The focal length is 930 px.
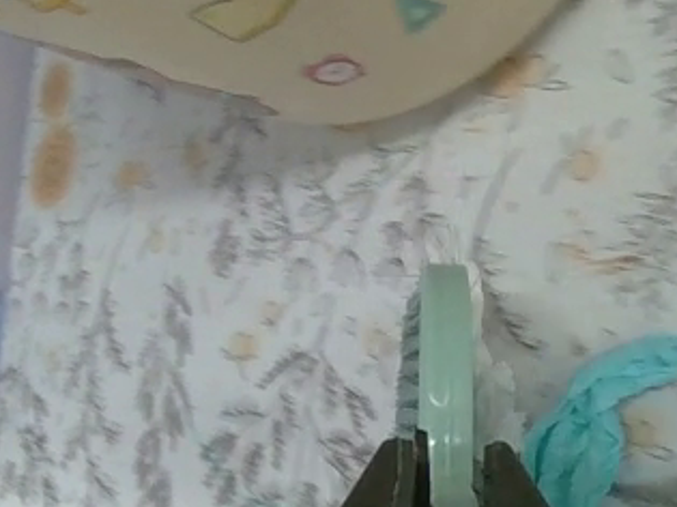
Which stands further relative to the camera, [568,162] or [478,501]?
[568,162]

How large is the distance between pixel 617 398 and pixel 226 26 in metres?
0.136

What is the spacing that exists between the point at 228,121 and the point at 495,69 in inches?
5.12

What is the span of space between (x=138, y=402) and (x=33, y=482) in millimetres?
85

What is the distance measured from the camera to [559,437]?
0.794 ft

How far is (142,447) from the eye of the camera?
38.3cm

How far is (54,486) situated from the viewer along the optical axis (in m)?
0.424

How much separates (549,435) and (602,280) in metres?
0.045

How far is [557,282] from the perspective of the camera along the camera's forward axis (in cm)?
26.0

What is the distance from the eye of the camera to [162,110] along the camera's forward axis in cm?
41.8

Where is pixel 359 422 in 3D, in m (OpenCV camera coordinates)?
(0.008, 0.056, 0.303)

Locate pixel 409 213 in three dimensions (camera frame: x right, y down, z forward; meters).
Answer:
(0.024, -0.013, 0.304)

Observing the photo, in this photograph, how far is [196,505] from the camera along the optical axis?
0.353 m

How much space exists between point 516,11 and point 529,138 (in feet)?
0.123

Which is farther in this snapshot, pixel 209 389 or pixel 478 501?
pixel 209 389

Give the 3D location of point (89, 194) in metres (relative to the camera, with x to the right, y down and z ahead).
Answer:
(-0.112, -0.026, 0.448)

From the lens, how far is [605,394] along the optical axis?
23.9cm

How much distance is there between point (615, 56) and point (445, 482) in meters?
0.178

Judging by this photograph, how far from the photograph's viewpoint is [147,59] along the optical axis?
25.2 cm

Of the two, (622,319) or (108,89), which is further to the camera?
(108,89)

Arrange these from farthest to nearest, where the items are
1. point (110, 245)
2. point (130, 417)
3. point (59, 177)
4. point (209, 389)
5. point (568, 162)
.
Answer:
1. point (59, 177)
2. point (110, 245)
3. point (130, 417)
4. point (209, 389)
5. point (568, 162)

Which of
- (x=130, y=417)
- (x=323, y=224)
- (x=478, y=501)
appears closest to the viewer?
(x=478, y=501)

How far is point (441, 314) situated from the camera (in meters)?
0.133
